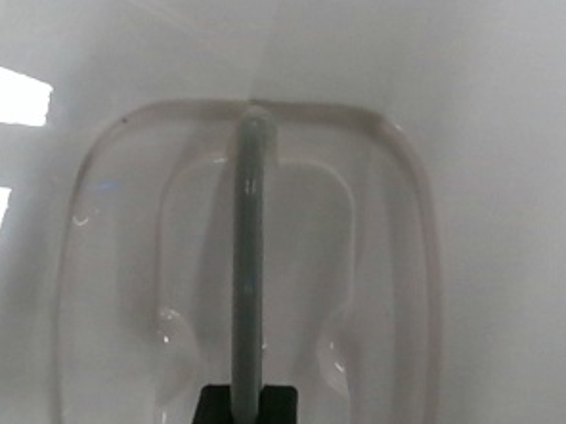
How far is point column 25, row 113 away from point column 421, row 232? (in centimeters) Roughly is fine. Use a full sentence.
Measured point to point, point column 25, row 113 and point column 421, row 232 are 11 centimeters apart.
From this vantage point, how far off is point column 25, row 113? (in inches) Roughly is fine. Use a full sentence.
The camera sees point column 25, row 113 at a depth of 7 inches.
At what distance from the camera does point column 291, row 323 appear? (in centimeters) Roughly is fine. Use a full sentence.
The estimated depth of point column 291, row 323 from the camera is 21 centimeters.
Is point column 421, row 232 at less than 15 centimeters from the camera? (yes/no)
no
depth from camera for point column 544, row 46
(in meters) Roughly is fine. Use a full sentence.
Point column 544, row 46 is at a depth of 0.20 meters.
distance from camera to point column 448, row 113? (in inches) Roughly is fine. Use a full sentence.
The range from the camera to point column 448, row 113 is 8 inches.
